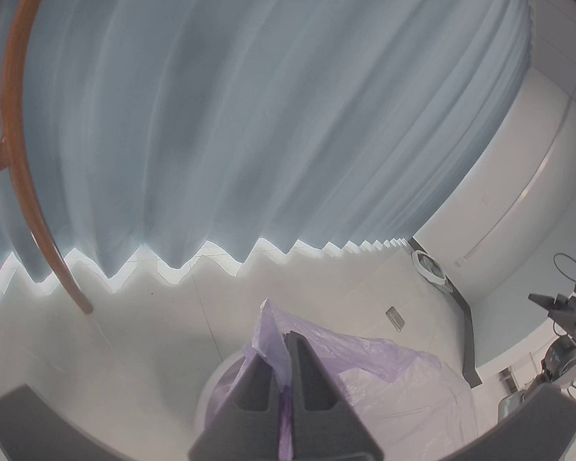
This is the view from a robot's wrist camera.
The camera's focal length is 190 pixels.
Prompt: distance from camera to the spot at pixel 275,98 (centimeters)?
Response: Close to 35.3 centimetres.

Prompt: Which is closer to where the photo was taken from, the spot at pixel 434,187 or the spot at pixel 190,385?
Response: The spot at pixel 190,385 is closer.

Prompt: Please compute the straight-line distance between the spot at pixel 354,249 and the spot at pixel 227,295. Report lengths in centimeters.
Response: About 86.5 centimetres, straight-line.

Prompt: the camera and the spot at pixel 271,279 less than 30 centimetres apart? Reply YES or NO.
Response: NO

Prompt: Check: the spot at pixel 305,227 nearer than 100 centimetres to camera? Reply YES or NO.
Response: YES

